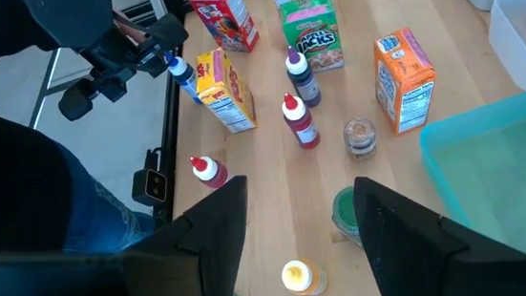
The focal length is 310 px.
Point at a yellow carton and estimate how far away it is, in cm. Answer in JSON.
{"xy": [226, 89], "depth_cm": 41.0}
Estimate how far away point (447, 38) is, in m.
0.471
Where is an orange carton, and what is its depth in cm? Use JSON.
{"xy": [404, 80], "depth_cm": 32.5}
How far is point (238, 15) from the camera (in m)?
0.521
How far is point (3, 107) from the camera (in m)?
2.312
